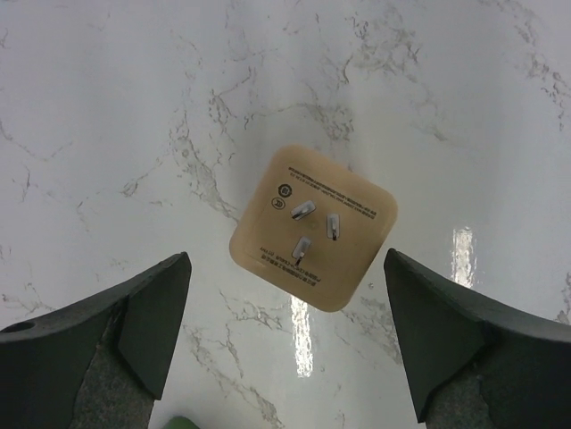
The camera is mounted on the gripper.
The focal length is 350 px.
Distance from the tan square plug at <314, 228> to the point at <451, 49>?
~12.1 cm
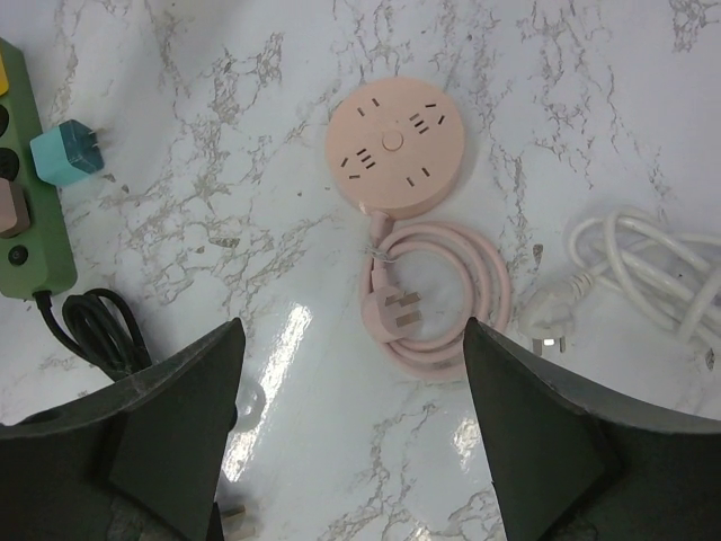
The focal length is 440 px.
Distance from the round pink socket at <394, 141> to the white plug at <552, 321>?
~16.2 cm
